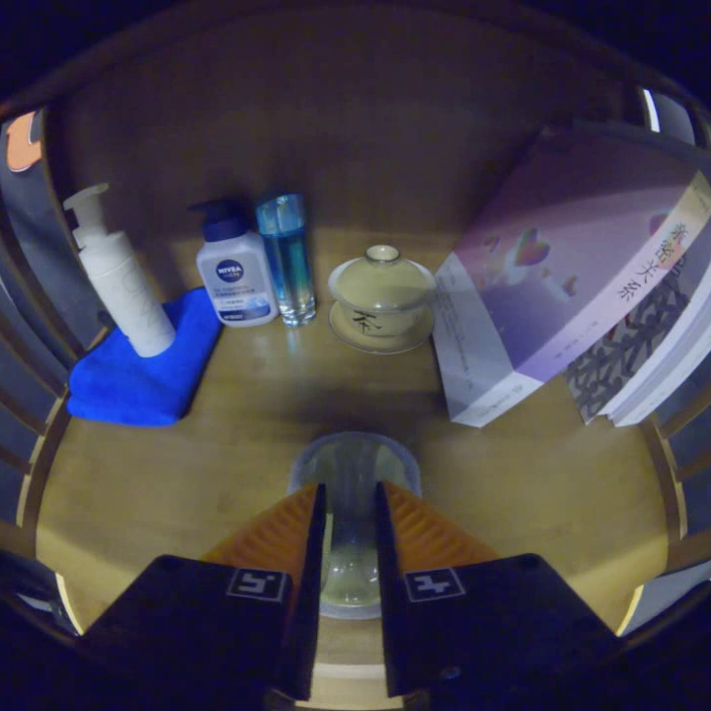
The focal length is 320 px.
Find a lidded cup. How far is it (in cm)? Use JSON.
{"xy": [383, 285], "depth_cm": 22.0}
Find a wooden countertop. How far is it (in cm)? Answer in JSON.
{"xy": [155, 474], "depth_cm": 17.8}
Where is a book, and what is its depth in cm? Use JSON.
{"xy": [562, 267], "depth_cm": 13.6}
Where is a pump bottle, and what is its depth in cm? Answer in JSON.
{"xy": [234, 269], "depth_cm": 23.0}
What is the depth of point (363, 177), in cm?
20.4
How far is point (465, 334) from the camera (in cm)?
21.3
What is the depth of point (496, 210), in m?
0.204
